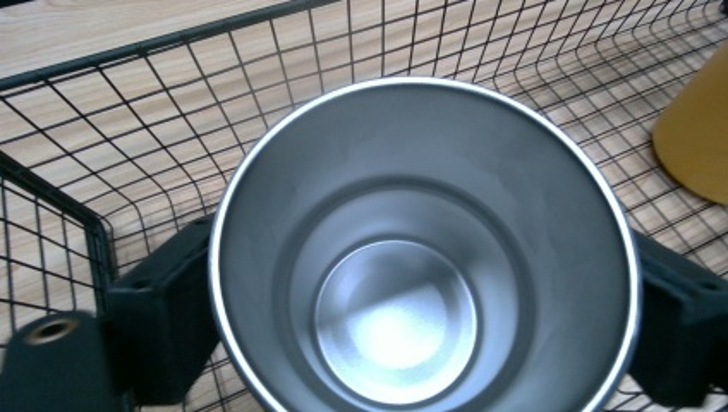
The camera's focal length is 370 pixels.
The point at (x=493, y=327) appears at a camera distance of 5 in.
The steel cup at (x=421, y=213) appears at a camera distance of 5 in.
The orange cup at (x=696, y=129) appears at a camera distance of 6 in.
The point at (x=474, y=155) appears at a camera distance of 4 in.
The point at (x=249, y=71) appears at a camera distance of 8 in.
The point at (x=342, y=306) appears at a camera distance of 6 in.
